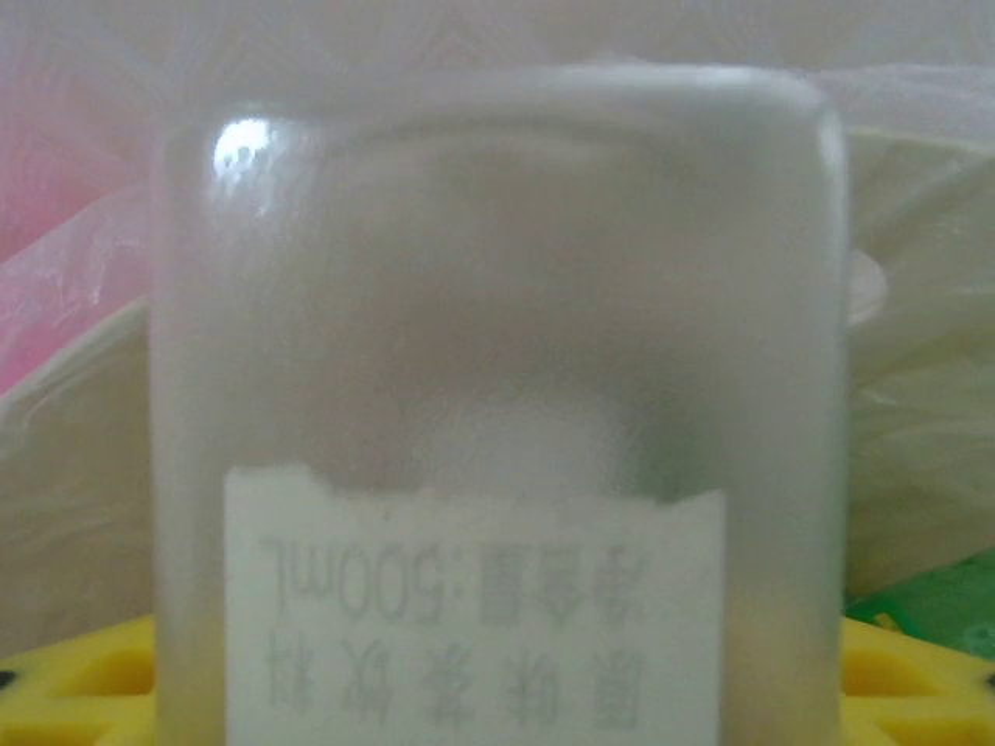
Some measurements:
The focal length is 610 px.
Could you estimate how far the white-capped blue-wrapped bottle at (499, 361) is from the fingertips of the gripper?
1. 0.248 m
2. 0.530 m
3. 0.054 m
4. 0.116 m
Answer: 3
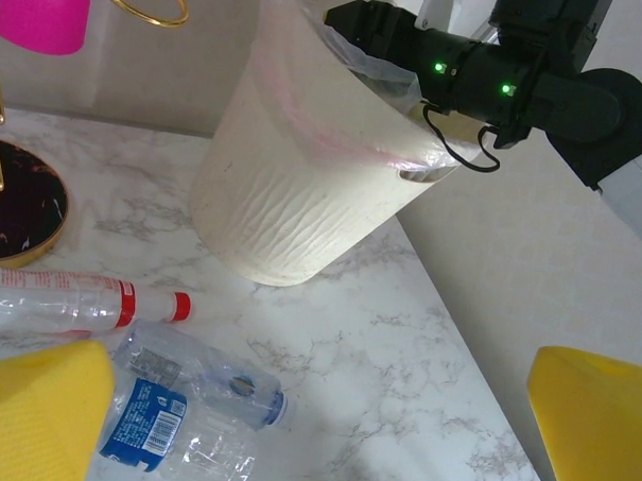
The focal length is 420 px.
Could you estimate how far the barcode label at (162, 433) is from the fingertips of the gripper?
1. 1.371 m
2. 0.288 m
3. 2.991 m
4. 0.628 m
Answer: 2
